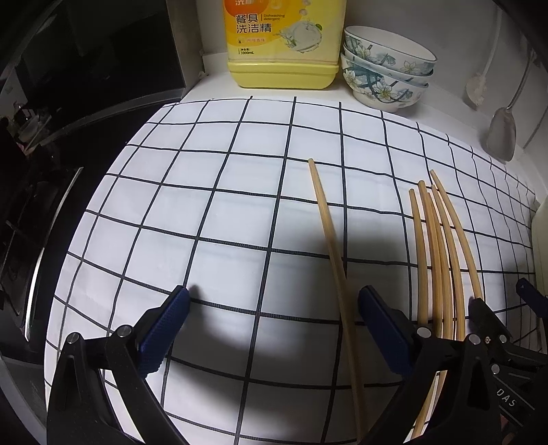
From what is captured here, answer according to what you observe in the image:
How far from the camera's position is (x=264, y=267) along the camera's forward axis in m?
0.122

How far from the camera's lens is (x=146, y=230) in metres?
0.130

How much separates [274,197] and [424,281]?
121 mm

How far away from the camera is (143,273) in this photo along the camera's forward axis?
0.382 feet

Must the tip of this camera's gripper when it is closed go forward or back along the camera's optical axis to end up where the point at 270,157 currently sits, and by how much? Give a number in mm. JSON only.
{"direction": "forward", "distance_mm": 30}

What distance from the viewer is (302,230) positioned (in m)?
0.133

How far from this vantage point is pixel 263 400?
3.34 inches

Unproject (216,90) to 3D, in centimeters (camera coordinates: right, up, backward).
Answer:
(-7.8, 18.7, -23.3)

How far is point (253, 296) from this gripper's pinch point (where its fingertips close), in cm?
2.0

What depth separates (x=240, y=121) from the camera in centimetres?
17.8

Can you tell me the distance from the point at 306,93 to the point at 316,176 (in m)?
0.150

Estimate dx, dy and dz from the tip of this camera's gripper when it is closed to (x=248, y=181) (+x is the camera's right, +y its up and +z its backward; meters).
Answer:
(-0.018, 0.069, -0.020)

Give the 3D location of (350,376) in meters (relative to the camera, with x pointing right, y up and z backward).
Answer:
(0.042, -0.082, -0.090)

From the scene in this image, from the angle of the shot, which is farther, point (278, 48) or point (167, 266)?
point (278, 48)

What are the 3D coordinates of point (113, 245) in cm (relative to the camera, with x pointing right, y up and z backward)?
(-11.9, -1.2, -12.1)

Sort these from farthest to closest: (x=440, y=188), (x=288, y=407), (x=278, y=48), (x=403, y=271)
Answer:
(x=278, y=48) > (x=440, y=188) > (x=403, y=271) > (x=288, y=407)

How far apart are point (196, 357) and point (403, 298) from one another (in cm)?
12.9

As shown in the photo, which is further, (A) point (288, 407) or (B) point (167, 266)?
(B) point (167, 266)

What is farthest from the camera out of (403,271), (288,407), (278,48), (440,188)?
(278,48)

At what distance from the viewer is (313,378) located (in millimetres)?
91

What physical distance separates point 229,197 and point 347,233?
0.275ft

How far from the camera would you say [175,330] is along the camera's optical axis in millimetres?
86

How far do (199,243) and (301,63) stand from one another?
226mm

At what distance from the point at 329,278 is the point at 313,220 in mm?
40

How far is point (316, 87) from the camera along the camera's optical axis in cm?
22.4

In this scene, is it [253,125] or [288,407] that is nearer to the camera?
[288,407]

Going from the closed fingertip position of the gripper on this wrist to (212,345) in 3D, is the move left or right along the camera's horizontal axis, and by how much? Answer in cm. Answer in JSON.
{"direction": "left", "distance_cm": 3.4}
